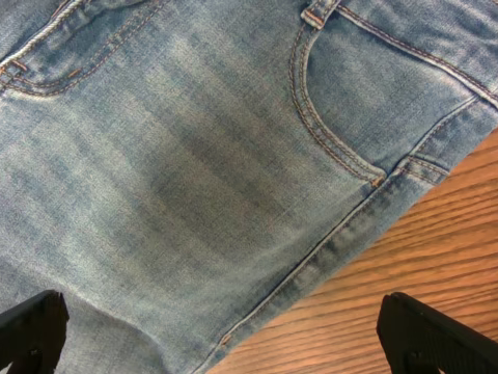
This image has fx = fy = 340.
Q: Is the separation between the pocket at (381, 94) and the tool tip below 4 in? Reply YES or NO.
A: NO
